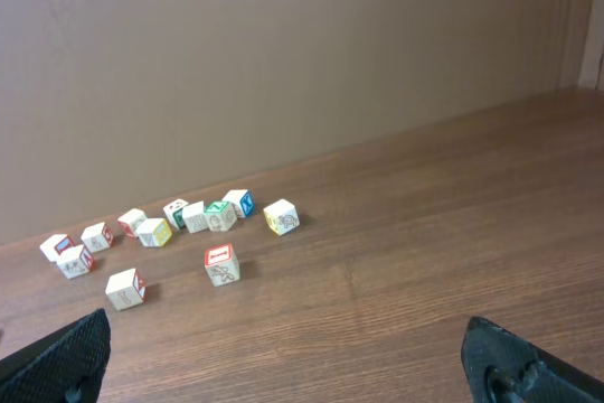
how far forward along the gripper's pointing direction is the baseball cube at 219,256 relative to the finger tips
About 0.259m.
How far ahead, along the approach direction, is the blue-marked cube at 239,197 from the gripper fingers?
About 0.389m.
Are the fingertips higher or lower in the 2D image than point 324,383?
Higher.
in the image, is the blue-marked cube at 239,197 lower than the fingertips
No.
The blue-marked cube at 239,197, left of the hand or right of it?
Left.
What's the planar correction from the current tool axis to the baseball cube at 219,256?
Left by 0.075m, down by 0.147m.
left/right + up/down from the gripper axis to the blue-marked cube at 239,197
Left by 0.069m, down by 0.135m.
